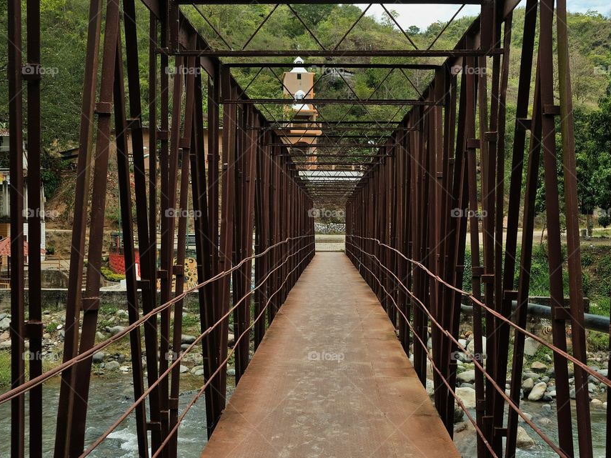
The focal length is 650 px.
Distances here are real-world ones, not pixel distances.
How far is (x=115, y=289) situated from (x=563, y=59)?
25603 millimetres

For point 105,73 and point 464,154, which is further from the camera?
point 464,154

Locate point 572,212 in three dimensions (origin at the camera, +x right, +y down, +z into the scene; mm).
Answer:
(1342, -83, 3271)

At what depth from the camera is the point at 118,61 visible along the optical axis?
3752 millimetres

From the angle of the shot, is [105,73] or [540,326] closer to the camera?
[105,73]

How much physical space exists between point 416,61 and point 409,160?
27631 mm

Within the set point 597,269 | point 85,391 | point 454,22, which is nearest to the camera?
point 85,391

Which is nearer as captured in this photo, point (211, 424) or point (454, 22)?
point (211, 424)

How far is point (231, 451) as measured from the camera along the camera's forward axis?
4365mm

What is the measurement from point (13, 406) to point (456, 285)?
370cm

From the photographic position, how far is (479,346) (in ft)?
17.2

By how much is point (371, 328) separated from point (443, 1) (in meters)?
5.19

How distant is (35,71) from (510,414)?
11.0 ft

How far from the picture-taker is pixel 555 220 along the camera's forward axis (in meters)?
3.43

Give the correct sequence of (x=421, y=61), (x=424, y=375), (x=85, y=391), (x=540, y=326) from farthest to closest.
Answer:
(x=421, y=61)
(x=540, y=326)
(x=424, y=375)
(x=85, y=391)

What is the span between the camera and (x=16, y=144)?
10.3 ft

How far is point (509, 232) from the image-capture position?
424 centimetres

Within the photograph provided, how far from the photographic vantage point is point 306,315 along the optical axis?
10758 millimetres

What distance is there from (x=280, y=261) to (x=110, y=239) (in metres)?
26.9

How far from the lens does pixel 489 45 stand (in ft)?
15.9

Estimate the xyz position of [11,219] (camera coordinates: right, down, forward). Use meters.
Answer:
(-1.43, -0.05, 3.20)

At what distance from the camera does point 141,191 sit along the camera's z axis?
14.1 feet

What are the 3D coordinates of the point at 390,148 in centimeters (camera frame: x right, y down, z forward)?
(165, -157, 1263)
